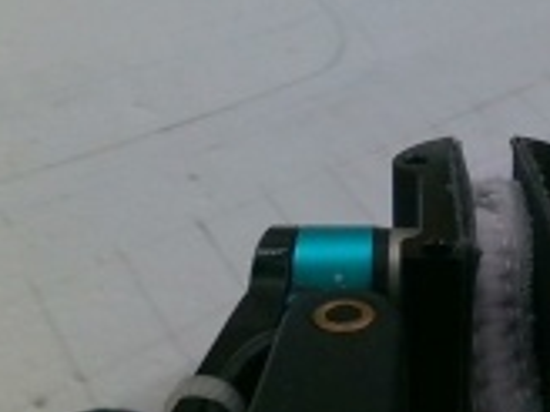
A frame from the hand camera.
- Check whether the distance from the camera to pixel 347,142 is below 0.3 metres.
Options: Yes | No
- Yes
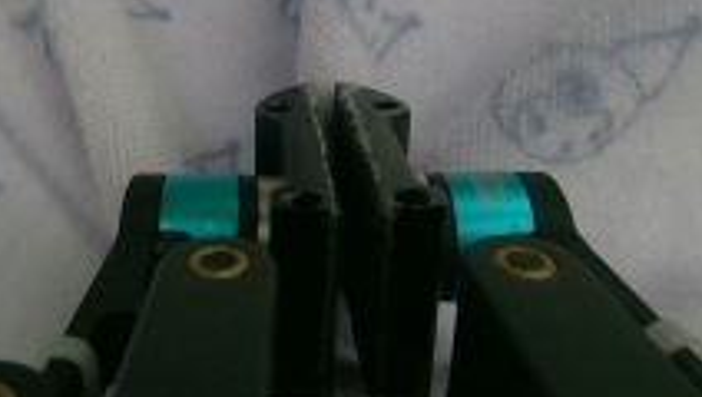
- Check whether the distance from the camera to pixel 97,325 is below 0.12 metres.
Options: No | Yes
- Yes
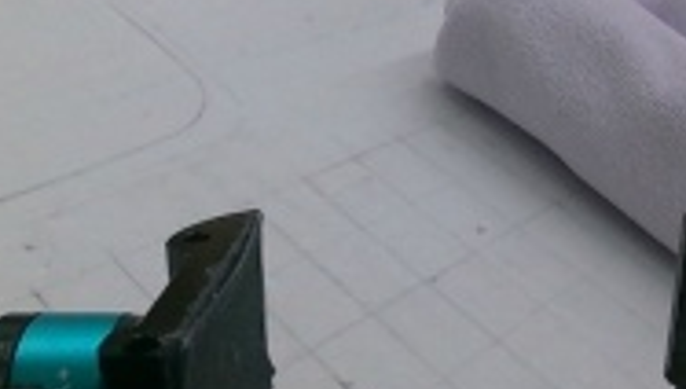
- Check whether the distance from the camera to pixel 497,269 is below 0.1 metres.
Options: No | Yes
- No
